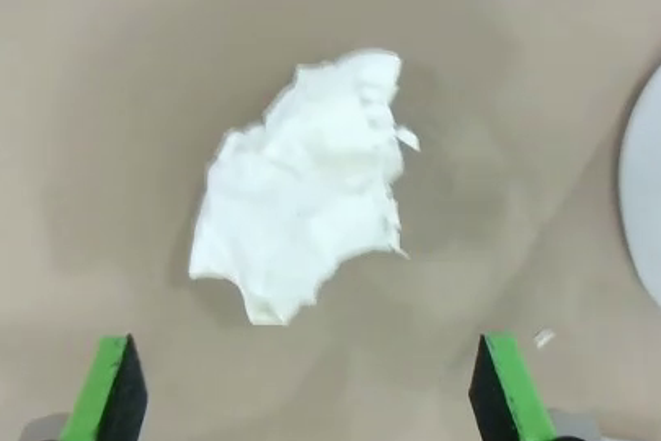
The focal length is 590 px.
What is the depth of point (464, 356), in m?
0.23
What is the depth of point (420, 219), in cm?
20.0
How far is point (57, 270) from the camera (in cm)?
18.6
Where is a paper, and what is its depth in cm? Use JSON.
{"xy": [297, 201], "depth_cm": 16.6}
